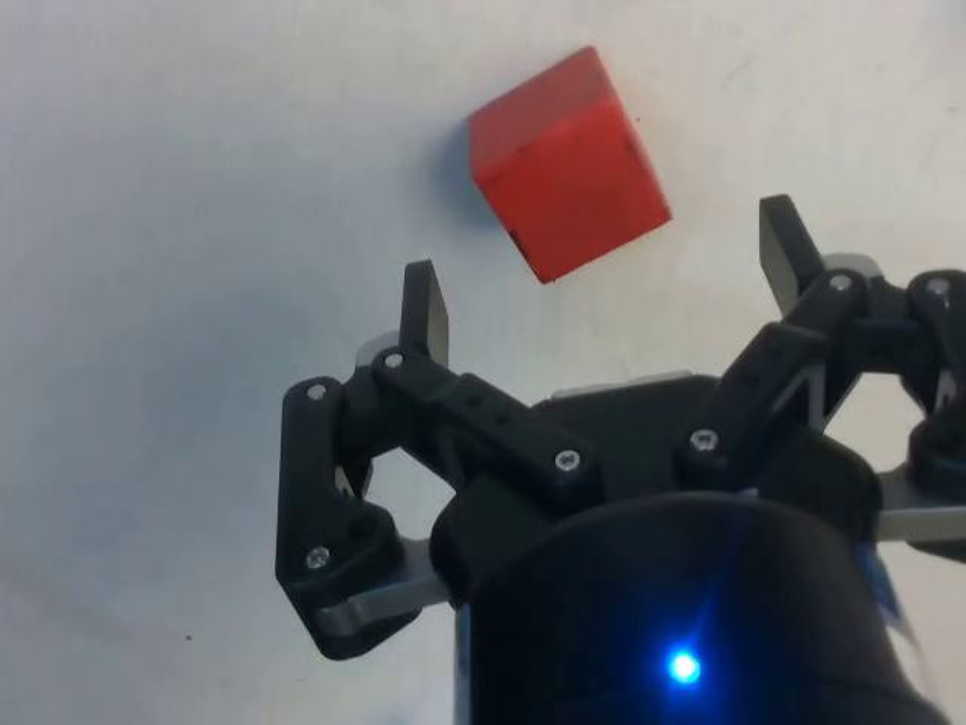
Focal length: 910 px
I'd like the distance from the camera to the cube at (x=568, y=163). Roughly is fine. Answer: Close to 29 cm.
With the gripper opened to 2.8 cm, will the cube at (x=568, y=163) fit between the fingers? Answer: no
